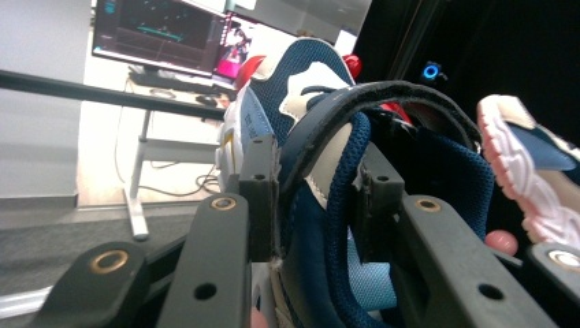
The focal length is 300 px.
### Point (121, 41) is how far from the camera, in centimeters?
132.1 centimeters

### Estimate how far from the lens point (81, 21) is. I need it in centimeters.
120.2 centimeters

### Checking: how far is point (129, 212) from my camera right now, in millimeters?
1622 millimeters

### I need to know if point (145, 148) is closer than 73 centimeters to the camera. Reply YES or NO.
NO

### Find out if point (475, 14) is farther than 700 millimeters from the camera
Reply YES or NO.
YES

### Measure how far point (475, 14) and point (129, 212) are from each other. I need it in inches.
77.3 inches

